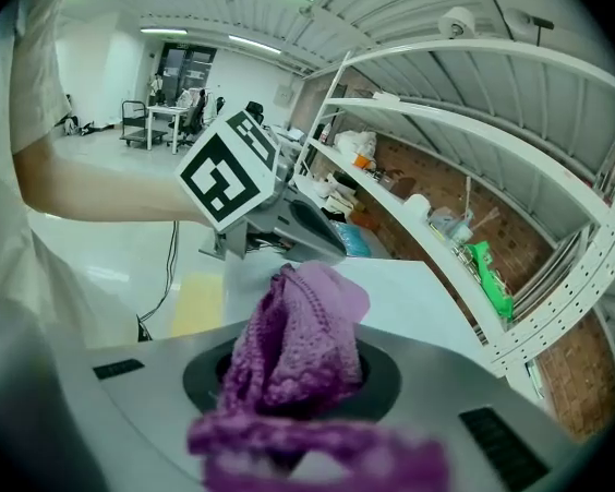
How far away from the viewer does point (315, 211) sit?
[A] 4.3 inches [B] 7.5 inches [C] 12.9 inches
Answer: [B] 7.5 inches
How far away from the viewer does point (304, 217) sit?
[A] 7.4 inches [B] 13.9 inches [C] 4.0 inches [D] 2.1 inches
Answer: [A] 7.4 inches
How far away from the viewer does point (429, 237) sit?
[A] 6.3 inches [B] 11.1 inches [C] 34.0 inches [D] 19.4 inches
Answer: [D] 19.4 inches
How far away from the viewer does point (266, 207) sit?
[A] 3.3 inches [B] 5.4 inches
Answer: [B] 5.4 inches
How far away from the viewer does point (265, 258) sit?
[A] 7.0 inches [B] 11.0 inches
Answer: [A] 7.0 inches
How far away from the viewer does point (308, 236) sit?
[A] 6.4 inches [B] 13.4 inches [C] 1.5 inches [D] 3.1 inches
Answer: [A] 6.4 inches
Depth reading at point (383, 201)?
[A] 125.3 inches [B] 12.3 inches [C] 26.6 inches [D] 57.8 inches
Answer: [C] 26.6 inches
Calculate the distance from point (265, 258) to point (429, 237).
[A] 10.3 inches [B] 22.0 inches [C] 15.0 inches
Answer: [B] 22.0 inches
